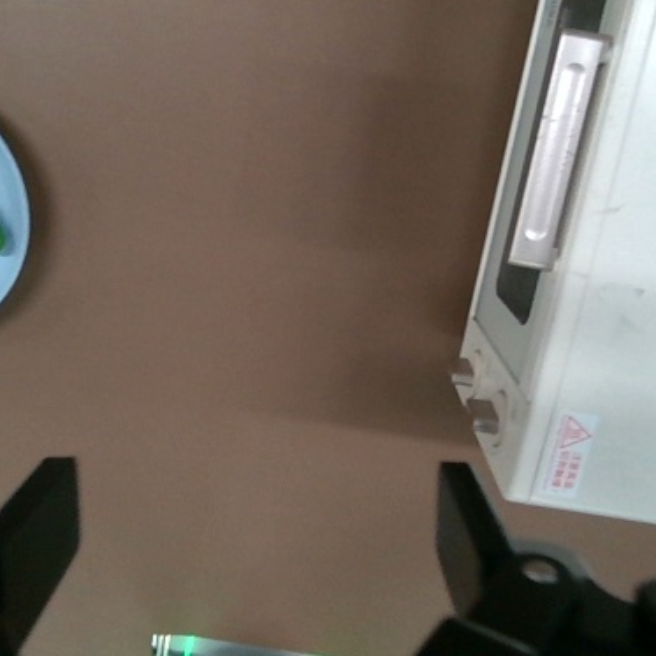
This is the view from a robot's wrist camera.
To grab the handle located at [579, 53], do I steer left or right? Right
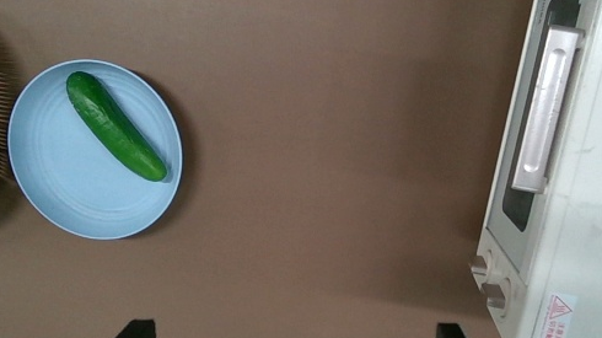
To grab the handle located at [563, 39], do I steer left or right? Right
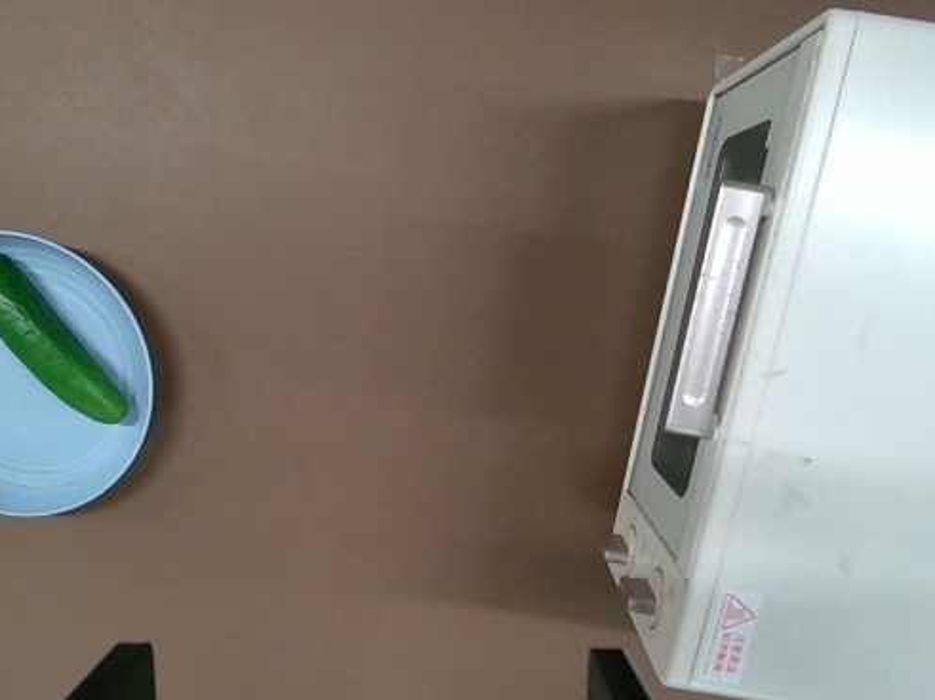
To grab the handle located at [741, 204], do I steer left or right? Right
